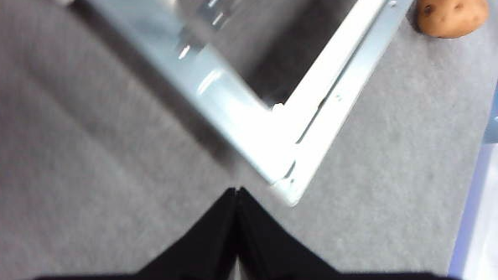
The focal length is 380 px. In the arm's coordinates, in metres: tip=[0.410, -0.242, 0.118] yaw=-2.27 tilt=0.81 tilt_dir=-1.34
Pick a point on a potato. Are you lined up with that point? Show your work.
Potato: pixel (452, 5)
Spot straight below the gripper: (135, 220)
Gap right in the picture ~ 0.304 m
Gap up in the picture ~ 0.213 m
Picture right, in the arm's axes = (cos(yaw), sin(yaw)) = (cos(-2.27), sin(-2.27)) = (-0.644, -0.765)
Picture up, in the arm's axes = (-sin(yaw), cos(yaw)) = (0.765, -0.644)
Move = gap right * picture right + gap up * picture up = 0.304 * (-0.644, -0.765) + 0.213 * (0.765, -0.644) = (-0.033, -0.370) m
New position = tip + move = (0.410, -0.242) + (-0.033, -0.370) = (0.377, -0.612) m
Length of the move = sqrt((-0.033)**2 + (-0.370)**2) = 0.371 m
Lined up (within 0.02 m)? 0.371 >= 0.02, so no
